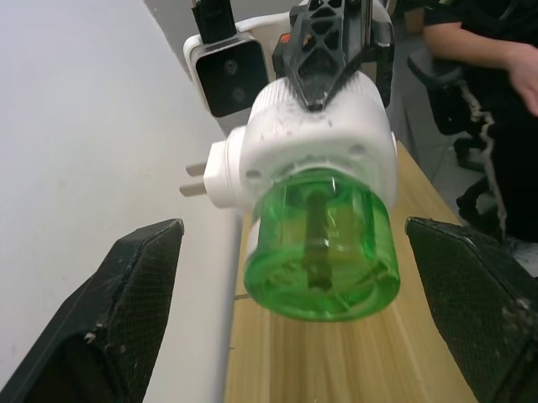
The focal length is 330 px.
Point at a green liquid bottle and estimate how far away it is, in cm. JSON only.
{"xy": [322, 264], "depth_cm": 8.5}
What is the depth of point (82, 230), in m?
0.279
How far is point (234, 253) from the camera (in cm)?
51.9
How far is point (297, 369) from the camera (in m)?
0.346
